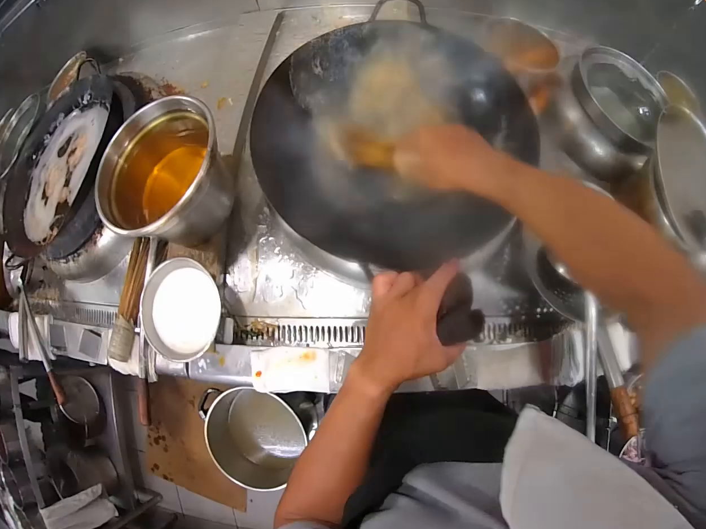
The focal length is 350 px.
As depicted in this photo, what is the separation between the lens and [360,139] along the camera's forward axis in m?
0.563

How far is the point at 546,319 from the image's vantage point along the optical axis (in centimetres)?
60.8

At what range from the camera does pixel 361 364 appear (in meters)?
0.384

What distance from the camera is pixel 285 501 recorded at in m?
0.327

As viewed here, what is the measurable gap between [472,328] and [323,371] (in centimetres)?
30.5

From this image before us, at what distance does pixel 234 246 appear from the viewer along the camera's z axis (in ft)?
2.239

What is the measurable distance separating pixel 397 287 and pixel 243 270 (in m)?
0.397

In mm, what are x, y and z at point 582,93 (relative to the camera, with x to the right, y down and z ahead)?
(494, -402, 589)

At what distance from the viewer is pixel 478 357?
0.560m

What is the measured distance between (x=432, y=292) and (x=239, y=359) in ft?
1.303

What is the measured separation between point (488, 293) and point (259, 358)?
44.5 centimetres

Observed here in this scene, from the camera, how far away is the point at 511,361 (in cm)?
54.8

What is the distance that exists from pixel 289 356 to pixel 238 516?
121.0 cm

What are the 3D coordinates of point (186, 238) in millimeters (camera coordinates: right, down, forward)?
(-309, -47, 584)

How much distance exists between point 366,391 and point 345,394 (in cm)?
2.9

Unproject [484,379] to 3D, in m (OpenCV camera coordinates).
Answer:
(0.221, 0.200, 0.545)

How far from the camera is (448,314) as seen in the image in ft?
1.164

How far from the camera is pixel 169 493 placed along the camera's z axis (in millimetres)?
1243
